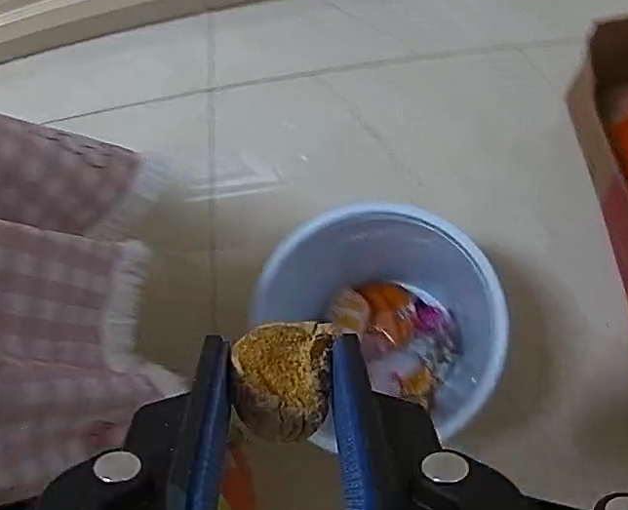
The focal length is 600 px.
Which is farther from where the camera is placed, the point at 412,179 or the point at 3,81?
the point at 3,81

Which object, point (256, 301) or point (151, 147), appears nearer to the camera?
point (256, 301)

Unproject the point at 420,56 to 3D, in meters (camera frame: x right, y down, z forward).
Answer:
(0.173, -0.315, 0.916)

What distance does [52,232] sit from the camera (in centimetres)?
34.4

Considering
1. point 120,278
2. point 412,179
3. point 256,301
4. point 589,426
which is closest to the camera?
point 120,278

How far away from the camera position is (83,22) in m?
0.972

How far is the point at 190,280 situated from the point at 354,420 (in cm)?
81.9

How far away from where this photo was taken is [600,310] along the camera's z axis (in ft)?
2.558

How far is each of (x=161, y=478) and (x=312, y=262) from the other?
572 mm

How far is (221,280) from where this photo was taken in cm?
88.4

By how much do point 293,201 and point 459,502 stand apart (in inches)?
32.71

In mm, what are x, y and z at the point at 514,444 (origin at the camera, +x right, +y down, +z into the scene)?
(272, 259, 759)

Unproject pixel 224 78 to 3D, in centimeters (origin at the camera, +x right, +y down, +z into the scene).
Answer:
(-14.8, -29.3, 96.6)

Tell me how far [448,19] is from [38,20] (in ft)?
2.361

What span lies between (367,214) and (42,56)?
820mm

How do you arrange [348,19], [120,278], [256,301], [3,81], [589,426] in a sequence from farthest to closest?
[3,81]
[348,19]
[589,426]
[256,301]
[120,278]

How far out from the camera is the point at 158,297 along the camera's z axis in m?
0.893

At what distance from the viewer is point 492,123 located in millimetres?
872

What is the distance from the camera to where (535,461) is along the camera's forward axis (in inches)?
29.42

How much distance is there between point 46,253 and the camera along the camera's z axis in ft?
1.116

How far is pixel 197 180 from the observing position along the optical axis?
0.929m

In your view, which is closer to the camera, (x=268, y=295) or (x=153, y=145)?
(x=268, y=295)

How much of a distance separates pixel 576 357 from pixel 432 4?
60.6 cm
